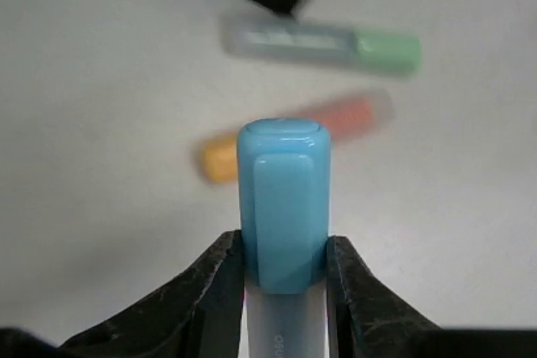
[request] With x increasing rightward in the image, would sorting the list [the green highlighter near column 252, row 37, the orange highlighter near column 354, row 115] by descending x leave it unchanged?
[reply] No
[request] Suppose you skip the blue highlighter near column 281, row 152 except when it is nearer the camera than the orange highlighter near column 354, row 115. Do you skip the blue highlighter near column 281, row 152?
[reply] No
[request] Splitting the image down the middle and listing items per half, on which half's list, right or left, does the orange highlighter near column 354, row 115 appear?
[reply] Right
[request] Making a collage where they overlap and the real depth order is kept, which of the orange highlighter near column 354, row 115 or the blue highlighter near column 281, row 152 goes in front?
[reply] The blue highlighter
